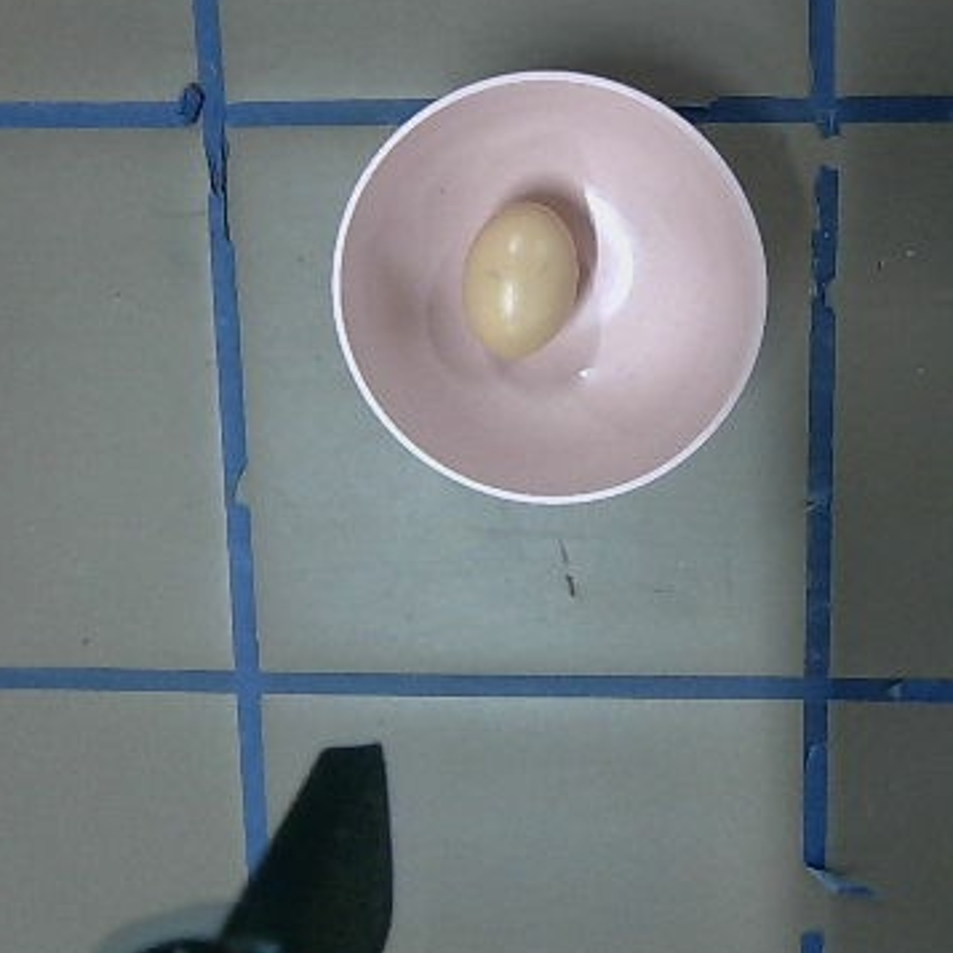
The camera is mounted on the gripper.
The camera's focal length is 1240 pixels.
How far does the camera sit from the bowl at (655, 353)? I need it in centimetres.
47.0
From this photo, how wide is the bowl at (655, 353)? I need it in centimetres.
14.7
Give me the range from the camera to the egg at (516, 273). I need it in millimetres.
445
